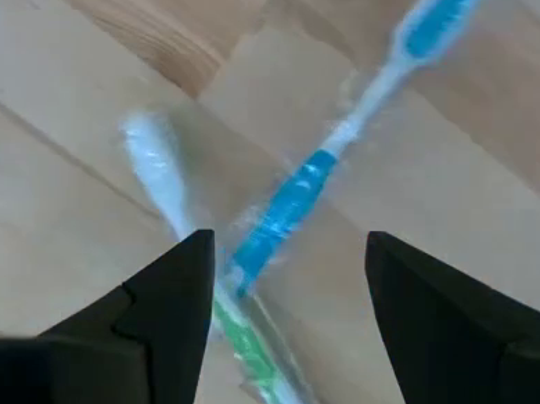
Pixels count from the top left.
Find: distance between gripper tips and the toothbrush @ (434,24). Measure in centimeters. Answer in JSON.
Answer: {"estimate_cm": 6.6}
